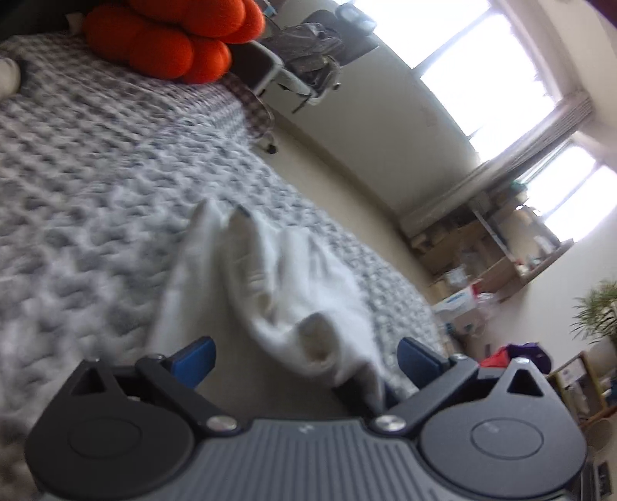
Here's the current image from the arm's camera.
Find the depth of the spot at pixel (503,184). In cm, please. 216.1
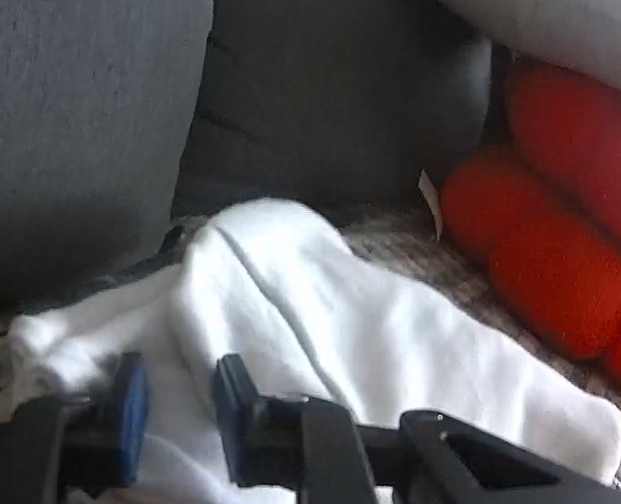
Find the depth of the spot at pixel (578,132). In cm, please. 45.5
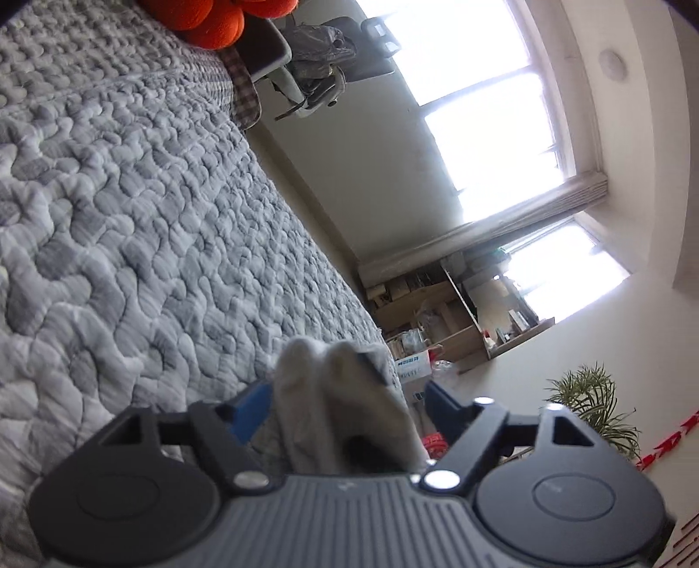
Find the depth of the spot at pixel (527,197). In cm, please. 235.3
